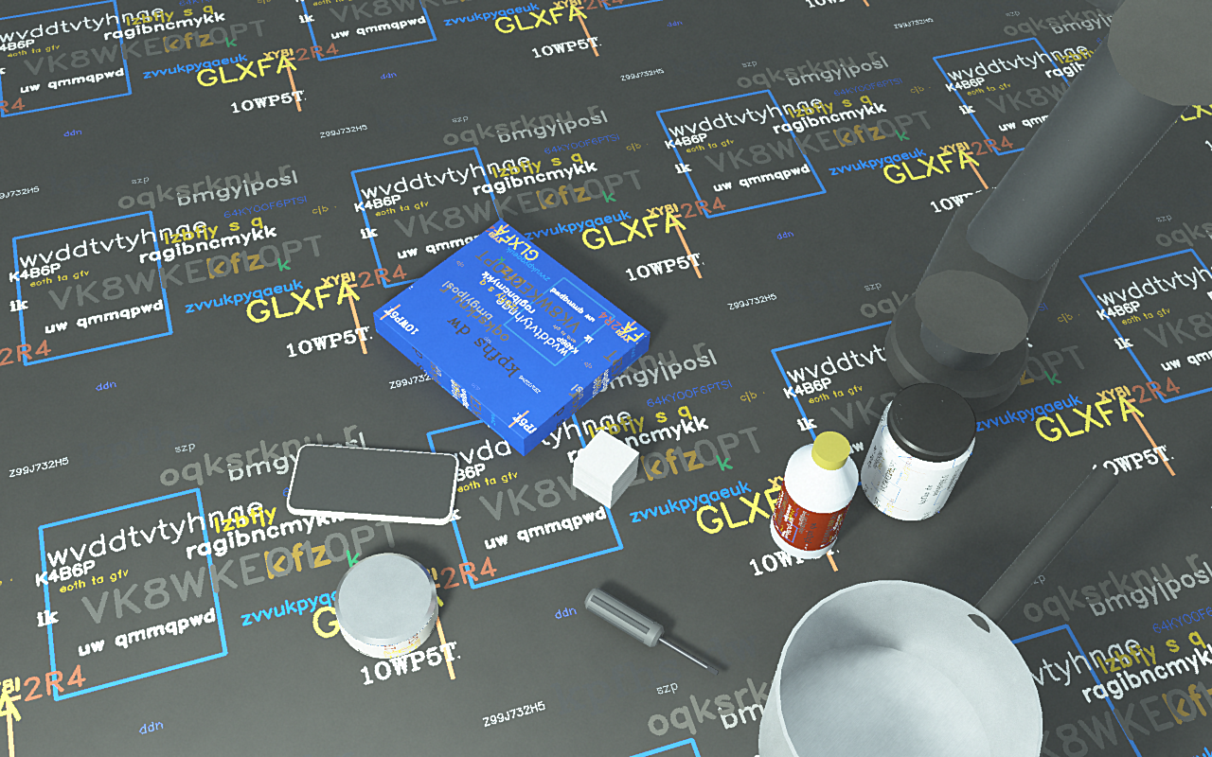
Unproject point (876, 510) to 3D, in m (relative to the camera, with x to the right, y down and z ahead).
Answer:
(0.249, 0.122, 1.214)

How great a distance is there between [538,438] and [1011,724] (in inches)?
18.87

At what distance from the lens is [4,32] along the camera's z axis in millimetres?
1530

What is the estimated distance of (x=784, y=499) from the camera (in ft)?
3.73

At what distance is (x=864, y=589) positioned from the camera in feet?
3.43

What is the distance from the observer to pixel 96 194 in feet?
4.57

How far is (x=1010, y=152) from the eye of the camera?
1489mm

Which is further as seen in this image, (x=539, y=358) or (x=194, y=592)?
(x=539, y=358)

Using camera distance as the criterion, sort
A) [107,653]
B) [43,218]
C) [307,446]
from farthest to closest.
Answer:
1. [43,218]
2. [307,446]
3. [107,653]

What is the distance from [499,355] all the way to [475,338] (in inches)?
1.21

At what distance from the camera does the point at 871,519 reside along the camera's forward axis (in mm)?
1209

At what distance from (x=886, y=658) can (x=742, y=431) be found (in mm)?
255

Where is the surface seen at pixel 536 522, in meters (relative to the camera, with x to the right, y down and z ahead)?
(-0.063, 0.130, 1.191)

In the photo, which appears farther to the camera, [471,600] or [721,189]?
[721,189]

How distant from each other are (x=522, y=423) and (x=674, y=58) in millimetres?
563

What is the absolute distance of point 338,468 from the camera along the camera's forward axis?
47.43 inches

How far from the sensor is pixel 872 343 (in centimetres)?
132.5

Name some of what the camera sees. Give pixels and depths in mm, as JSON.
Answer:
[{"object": "bottle", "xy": [814, 497], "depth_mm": 1101}, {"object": "screwdriver", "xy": [633, 623], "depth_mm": 1116}]
